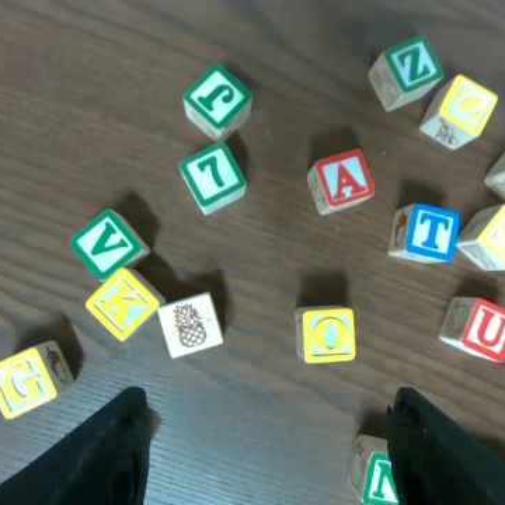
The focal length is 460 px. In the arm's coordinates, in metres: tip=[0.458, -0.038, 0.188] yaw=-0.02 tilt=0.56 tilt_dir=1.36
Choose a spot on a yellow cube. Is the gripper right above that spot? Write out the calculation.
Yellow cube: pixel (497, 239)
Where the gripper would land: (227, 335)
Gap right in the image ≈ 0.161 m
Gap up in the image ≈ 0.060 m
Image right, in the arm's axes = (cos(yaw), sin(yaw)) = (cos(-0.02), sin(-0.02)) = (1.000, -0.020)
Image up, in the arm's axes = (-sin(yaw), cos(yaw)) = (0.020, 1.000)
Move = gap right · image right + gap up · image up = 0.161 · (1.000, -0.020) + 0.060 · (0.020, 1.000) = (0.162, 0.057) m
New position = tip + move = (0.458, -0.038) + (0.162, 0.057) = (0.620, 0.019) m
Length of the move = √(0.162² + 0.057²) = 0.172 m
Lined up (within 0.02 m)? 0.172 ≥ 0.02, so no
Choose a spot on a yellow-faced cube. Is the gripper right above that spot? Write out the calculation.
Yellow-faced cube: pixel (124, 303)
Where the gripper would land: (227, 335)
Gap right in the image ≈ -0.058 m
Gap up in the image ≈ 0.020 m
Image right, in the arm's axes = (cos(yaw), sin(yaw)) = (cos(-0.02), sin(-0.02)) = (1.000, -0.020)
Image up, in the arm's axes = (-sin(yaw), cos(yaw)) = (0.020, 1.000)
Move = gap right · image right + gap up · image up = -0.058 · (1.000, -0.020) + 0.020 · (0.020, 1.000) = (-0.058, 0.021) m
New position = tip + move = (0.458, -0.038) + (-0.058, 0.021) = (0.400, -0.017) m
Length of the move = √((-0.058)² + 0.021²) = 0.062 m
Lined up (within 0.02 m)? 0.062 ≥ 0.02, so no
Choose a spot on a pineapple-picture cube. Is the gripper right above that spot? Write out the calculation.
Pineapple-picture cube: pixel (188, 320)
Where the gripper would land: (227, 335)
Gap right in the image ≈ -0.023 m
Gap up in the image ≈ 0.011 m
Image right, in the arm's axes = (cos(yaw), sin(yaw)) = (cos(-0.02), sin(-0.02)) = (1.000, -0.020)
Image up, in the arm's axes = (-sin(yaw), cos(yaw)) = (0.020, 1.000)
Move = gap right · image right + gap up · image up = -0.023 · (1.000, -0.020) + 0.011 · (0.020, 1.000) = (-0.023, 0.011) m
New position = tip + move = (0.458, -0.038) + (-0.023, 0.011) = (0.435, -0.027) m
Length of the move = √((-0.023)² + 0.011²) = 0.025 m
Lined up (within 0.02 m)? 0.025 ≥ 0.02, so no
